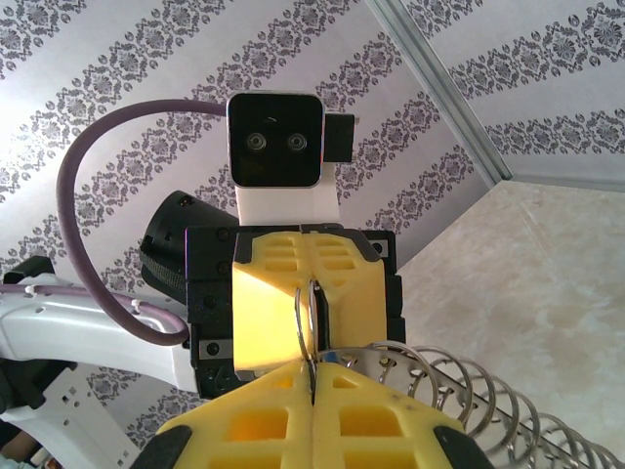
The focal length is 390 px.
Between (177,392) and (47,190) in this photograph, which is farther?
(177,392)

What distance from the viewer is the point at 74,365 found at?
15.70 inches

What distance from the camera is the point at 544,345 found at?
0.418 meters

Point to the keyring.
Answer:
(306, 320)

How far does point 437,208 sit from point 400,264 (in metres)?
0.142

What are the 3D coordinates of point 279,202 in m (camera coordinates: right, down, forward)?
(-0.016, -0.017, 0.185)

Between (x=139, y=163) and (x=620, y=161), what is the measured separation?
768mm

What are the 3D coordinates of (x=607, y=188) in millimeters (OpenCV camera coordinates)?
(437, -75, 563)

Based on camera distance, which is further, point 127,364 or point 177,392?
point 177,392

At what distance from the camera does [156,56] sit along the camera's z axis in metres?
0.665

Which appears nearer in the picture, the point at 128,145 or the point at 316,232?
the point at 316,232

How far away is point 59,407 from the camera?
375mm

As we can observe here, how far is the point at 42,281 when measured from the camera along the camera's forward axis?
33.0 centimetres

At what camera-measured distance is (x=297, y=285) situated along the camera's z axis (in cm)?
10.9

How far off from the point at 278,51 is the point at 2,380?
0.629 m

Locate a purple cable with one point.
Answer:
(66,205)

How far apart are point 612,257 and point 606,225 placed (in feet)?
0.216

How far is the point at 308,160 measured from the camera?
0.582 ft

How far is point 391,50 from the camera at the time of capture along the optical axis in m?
0.731
